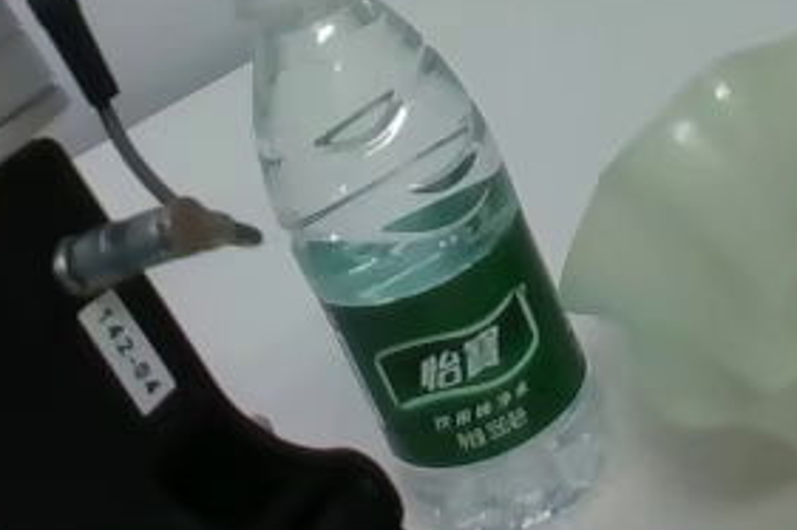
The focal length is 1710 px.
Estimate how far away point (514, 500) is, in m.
0.451
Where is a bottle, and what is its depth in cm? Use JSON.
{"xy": [389, 191], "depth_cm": 41.8}
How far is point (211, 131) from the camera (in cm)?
81.9
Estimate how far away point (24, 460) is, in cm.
30.1
